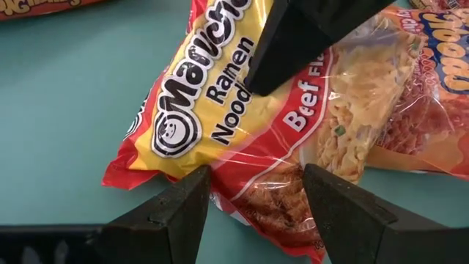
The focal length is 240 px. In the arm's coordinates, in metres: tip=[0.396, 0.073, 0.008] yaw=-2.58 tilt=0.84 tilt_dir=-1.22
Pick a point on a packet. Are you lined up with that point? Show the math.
Packet: pixel (204, 123)
Going straight down, the gripper lands at: (258, 176)
Gap right in the picture ≈ -0.028 m
Gap up in the picture ≈ 0.016 m
Picture right, in the arm's axes = (cos(yaw), sin(yaw)) = (cos(-2.58), sin(-2.58)) = (-0.846, -0.533)
Picture up, in the arm's axes = (-sin(yaw), cos(yaw)) = (0.533, -0.846)
Move = gap right * picture right + gap up * picture up = -0.028 * (-0.846, -0.533) + 0.016 * (0.533, -0.846) = (0.032, 0.001) m
Target = tip + move = (0.396, 0.073) + (0.032, 0.001) = (0.428, 0.074) m
Length of the move = sqrt(0.032^2 + 0.001^2) = 0.032 m
Lined up (within 0.02 m)? 0.032 >= 0.02, so no
